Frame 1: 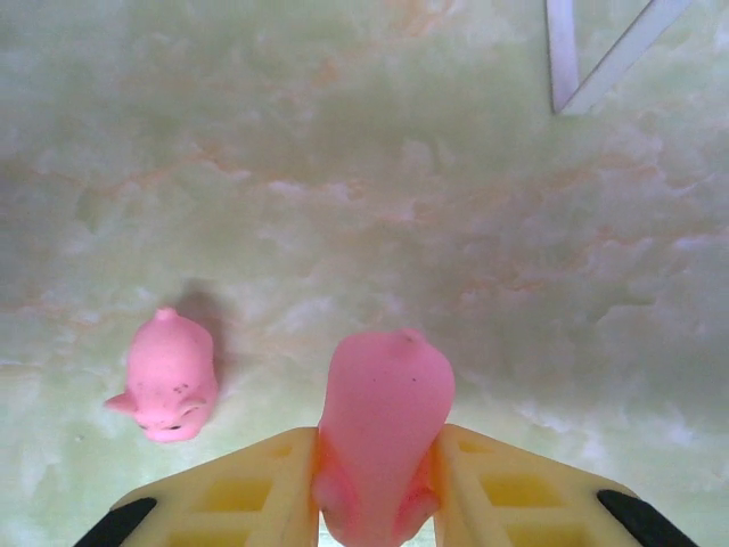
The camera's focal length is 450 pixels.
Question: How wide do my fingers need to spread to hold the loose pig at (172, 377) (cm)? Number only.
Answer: 3.5

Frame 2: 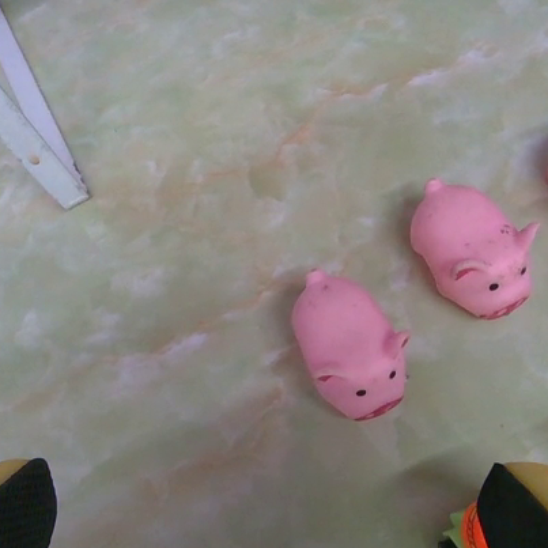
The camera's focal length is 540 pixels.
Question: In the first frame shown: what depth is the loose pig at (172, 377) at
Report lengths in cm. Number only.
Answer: 15.6

